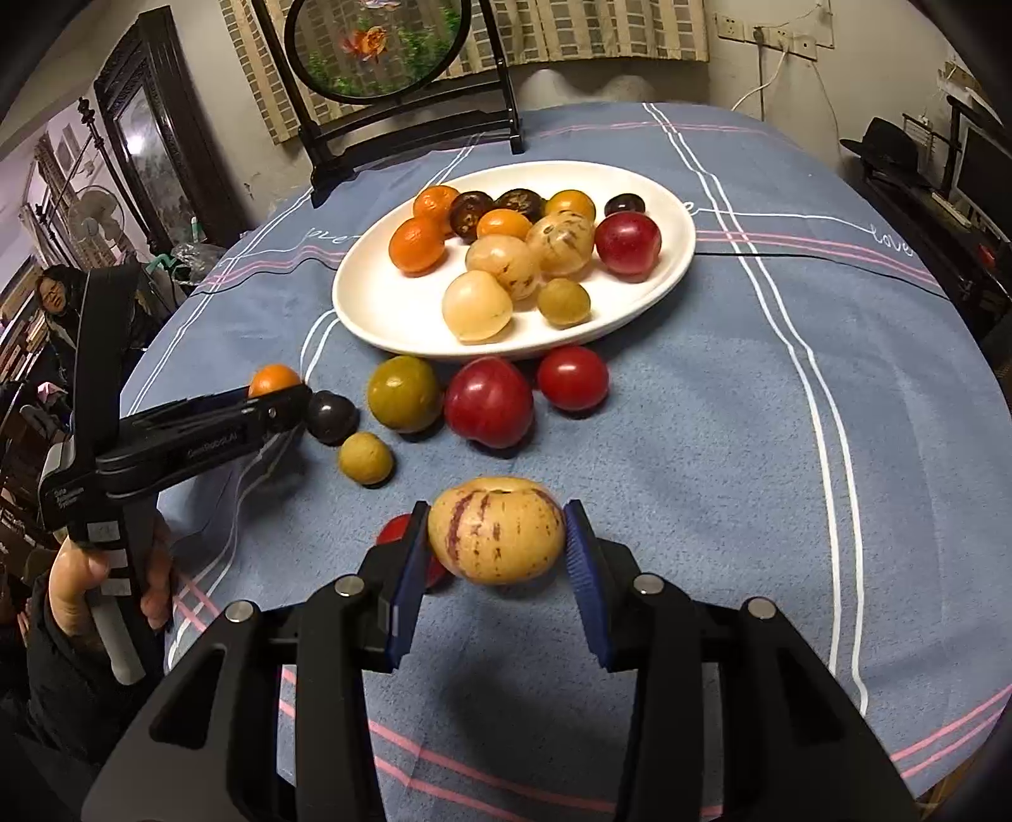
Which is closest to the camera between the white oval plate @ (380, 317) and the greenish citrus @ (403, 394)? The greenish citrus
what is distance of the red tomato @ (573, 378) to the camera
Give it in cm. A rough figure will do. 17 cm
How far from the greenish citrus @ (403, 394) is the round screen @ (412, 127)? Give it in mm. 558 mm
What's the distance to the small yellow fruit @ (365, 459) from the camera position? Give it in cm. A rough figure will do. 17 cm
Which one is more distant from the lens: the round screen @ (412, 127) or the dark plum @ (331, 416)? The round screen
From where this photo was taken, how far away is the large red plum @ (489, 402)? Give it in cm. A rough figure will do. 15 cm
